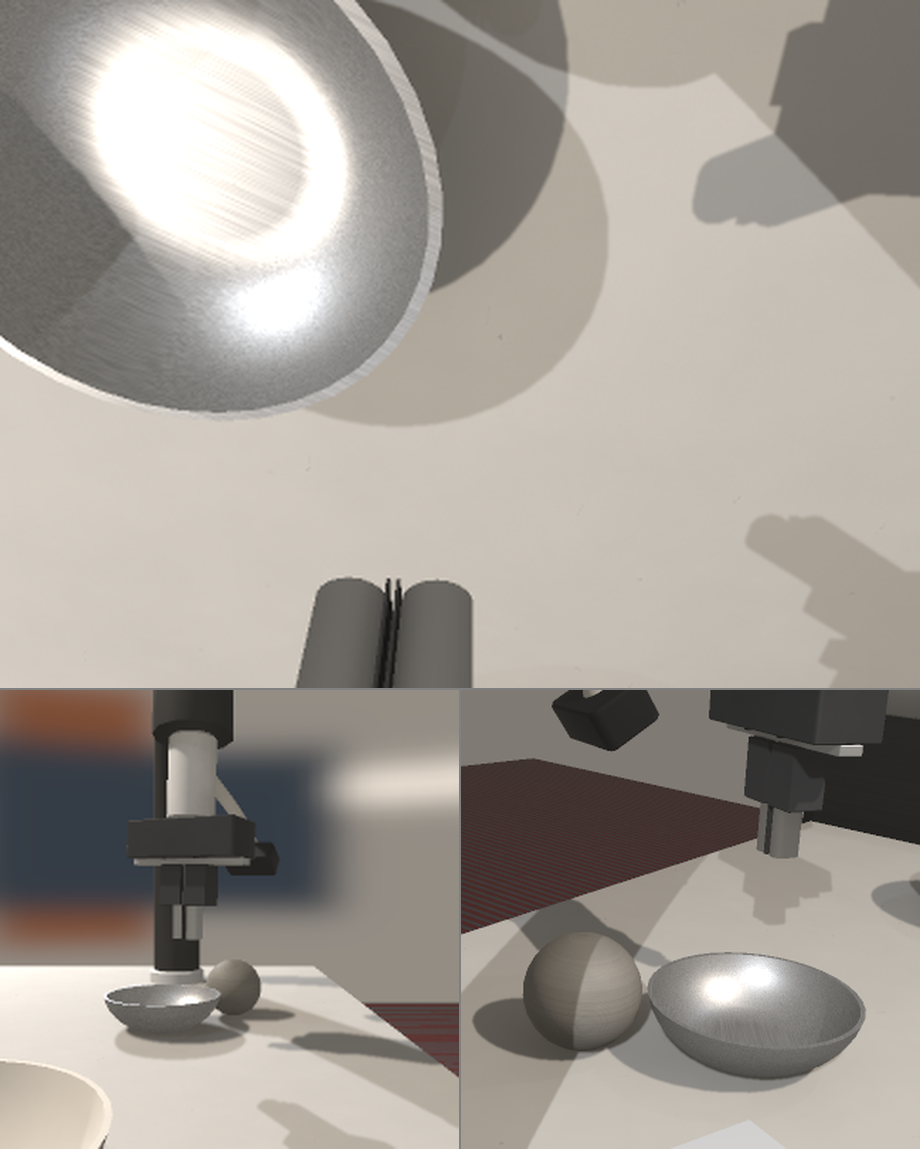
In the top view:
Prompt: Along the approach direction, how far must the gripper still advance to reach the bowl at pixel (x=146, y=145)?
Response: Still 0.098 metres.

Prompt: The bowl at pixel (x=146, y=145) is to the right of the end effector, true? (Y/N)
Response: N.

